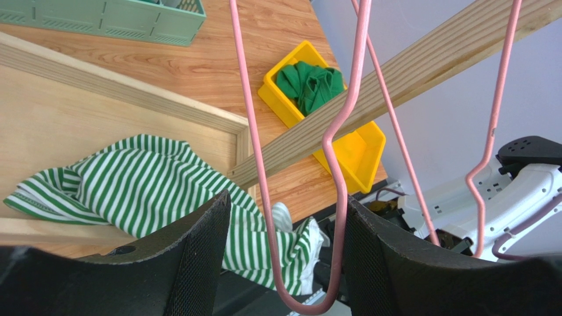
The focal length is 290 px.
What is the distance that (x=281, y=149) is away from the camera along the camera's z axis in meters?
0.408

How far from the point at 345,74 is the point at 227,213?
91.8 centimetres

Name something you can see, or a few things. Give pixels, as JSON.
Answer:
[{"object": "pink wire hanger", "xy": [333, 164]}]

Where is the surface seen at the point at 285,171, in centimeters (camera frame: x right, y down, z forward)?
(0.1, 2.4, 63.5)

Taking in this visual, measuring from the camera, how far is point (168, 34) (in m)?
0.527

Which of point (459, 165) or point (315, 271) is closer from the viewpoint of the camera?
point (315, 271)

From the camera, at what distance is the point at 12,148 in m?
0.349

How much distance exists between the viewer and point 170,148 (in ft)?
1.384

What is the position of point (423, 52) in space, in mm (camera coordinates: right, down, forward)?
(127, -99, 259)

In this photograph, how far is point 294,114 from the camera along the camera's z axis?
63.8 cm

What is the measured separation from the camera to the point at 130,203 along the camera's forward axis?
0.334 metres

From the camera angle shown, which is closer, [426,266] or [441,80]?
[426,266]

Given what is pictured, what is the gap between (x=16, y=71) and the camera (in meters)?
0.379

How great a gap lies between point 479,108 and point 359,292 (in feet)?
2.678

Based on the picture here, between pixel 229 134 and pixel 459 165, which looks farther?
pixel 459 165

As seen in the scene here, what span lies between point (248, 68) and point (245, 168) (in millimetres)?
304

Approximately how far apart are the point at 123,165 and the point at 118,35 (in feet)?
0.894

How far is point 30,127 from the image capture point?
367mm
